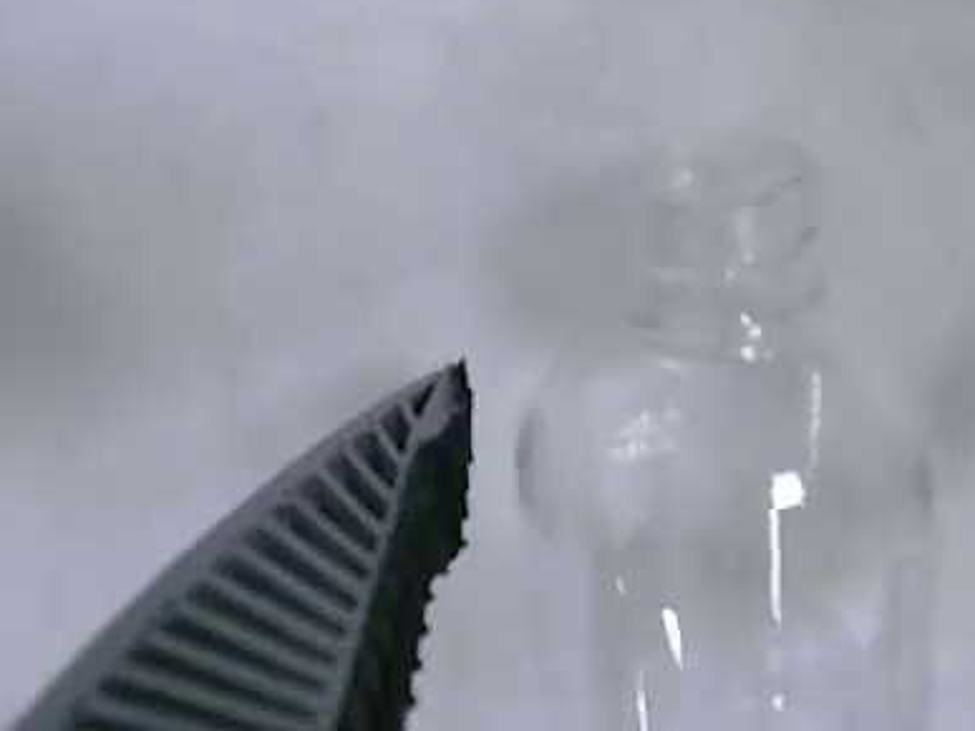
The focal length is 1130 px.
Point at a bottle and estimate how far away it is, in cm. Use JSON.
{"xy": [729, 540], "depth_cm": 14.0}
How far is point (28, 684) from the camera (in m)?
0.158
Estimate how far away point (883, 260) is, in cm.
12.8
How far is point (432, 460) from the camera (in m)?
0.112
